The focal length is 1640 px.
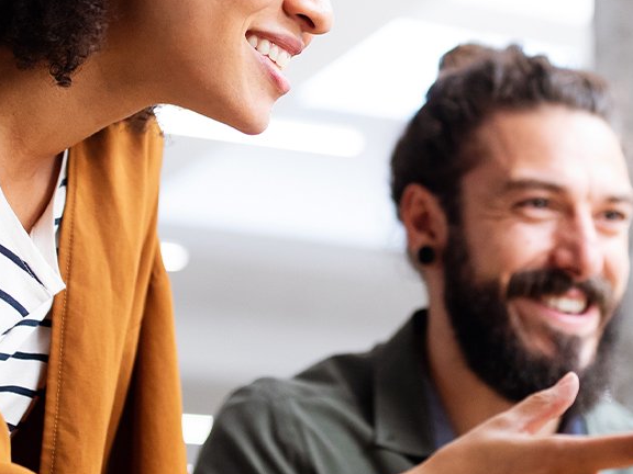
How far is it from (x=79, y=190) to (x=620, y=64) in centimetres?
154

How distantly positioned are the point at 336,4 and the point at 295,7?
354cm

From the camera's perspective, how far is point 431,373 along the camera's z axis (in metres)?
2.00

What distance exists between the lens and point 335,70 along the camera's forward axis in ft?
18.9

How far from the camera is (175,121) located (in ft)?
19.3

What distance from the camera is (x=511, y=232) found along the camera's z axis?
203 centimetres

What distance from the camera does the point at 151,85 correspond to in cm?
135

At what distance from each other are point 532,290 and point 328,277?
6.04m

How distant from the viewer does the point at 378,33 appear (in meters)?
5.27

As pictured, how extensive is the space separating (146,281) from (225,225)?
19.3ft

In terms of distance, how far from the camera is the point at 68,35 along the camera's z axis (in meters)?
1.28

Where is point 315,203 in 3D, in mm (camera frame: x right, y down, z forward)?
(0, -153, 7414)

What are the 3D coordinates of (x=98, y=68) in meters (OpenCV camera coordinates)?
(-0.18, -0.14, 1.34)

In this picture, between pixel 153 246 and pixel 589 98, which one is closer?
pixel 153 246

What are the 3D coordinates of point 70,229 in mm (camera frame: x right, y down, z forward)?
(-200, -6, 1358)

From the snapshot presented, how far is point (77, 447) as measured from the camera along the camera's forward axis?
1.32m

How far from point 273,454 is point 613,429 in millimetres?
458

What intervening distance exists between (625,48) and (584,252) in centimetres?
82

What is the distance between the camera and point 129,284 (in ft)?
4.66
